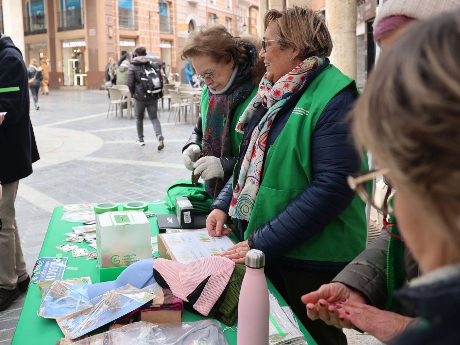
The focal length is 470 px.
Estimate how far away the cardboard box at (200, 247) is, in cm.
193.6
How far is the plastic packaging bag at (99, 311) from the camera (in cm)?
146.9
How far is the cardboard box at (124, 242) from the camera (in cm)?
184.8
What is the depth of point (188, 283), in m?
1.529
